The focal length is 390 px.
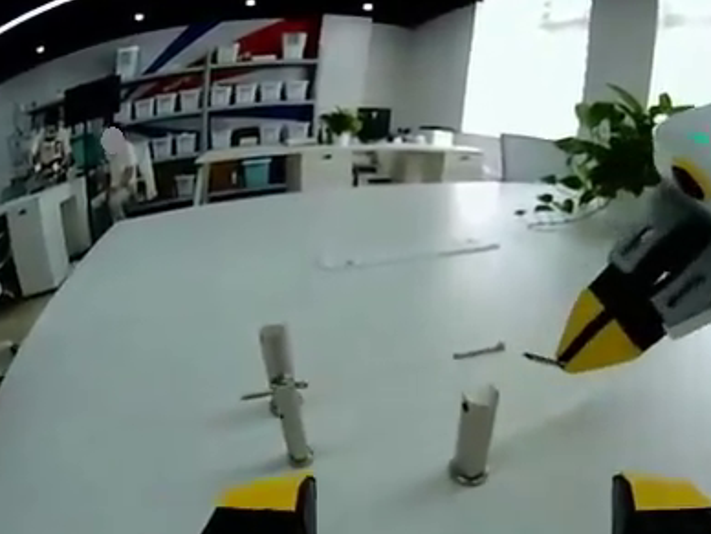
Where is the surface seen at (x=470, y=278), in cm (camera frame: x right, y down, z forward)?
(15.0, 1.4, 49.2)

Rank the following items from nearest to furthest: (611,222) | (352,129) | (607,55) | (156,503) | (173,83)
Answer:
(156,503), (611,222), (607,55), (352,129), (173,83)

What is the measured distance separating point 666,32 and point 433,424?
122.96 inches

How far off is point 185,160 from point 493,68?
398.5 centimetres

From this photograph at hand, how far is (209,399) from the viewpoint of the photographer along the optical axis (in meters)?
0.28

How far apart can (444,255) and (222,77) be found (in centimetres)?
532.0

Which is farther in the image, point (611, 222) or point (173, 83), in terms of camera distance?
point (173, 83)

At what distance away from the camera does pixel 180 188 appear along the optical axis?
468.6 centimetres

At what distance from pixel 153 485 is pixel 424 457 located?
0.18m

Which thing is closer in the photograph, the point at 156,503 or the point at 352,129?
the point at 156,503

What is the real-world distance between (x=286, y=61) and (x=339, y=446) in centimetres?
550.7

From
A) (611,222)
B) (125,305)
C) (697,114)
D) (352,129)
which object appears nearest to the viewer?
(697,114)

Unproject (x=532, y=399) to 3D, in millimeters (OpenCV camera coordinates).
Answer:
(133, 102, 262)

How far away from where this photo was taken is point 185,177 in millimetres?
4707

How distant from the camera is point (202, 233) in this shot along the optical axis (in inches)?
28.96

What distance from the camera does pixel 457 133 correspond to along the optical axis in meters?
4.43

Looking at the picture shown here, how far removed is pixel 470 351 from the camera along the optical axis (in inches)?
12.94

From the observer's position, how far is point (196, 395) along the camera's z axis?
0.29m

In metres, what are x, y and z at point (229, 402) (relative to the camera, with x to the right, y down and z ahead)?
(-0.102, 0.100, 0.278)

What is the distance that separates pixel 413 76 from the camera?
17.721ft

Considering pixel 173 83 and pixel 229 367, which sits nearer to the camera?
pixel 229 367

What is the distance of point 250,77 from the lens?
15.858 ft

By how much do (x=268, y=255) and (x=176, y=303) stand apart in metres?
0.18
